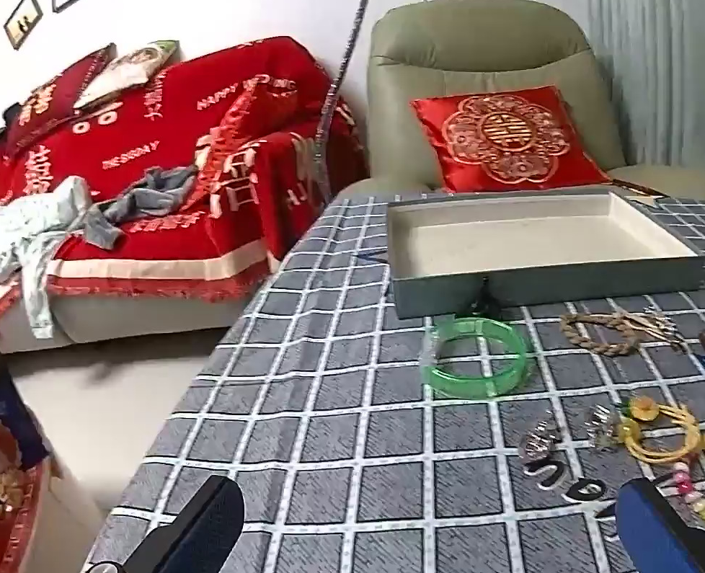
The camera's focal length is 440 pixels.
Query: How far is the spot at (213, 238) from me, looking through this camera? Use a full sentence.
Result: From the viewpoint of this photo, the spot at (213, 238) is 106.1cm away.
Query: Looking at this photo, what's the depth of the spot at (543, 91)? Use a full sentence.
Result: The spot at (543, 91) appears at a camera distance of 112.4cm.
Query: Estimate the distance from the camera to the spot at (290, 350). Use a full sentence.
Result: The camera depth at the spot at (290, 350) is 35.3cm.
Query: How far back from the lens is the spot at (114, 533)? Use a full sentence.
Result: From the lens, the spot at (114, 533) is about 20.5cm away.
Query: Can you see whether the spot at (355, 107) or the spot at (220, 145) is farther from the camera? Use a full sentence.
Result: Ranking the spot at (355, 107) and the spot at (220, 145) by depth, the farther comes out as the spot at (355, 107).
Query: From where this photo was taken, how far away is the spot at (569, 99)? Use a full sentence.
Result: The spot at (569, 99) is at a depth of 115.4cm.
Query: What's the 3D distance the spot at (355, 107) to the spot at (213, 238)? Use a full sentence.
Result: The spot at (355, 107) and the spot at (213, 238) sit about 95.9cm from each other.
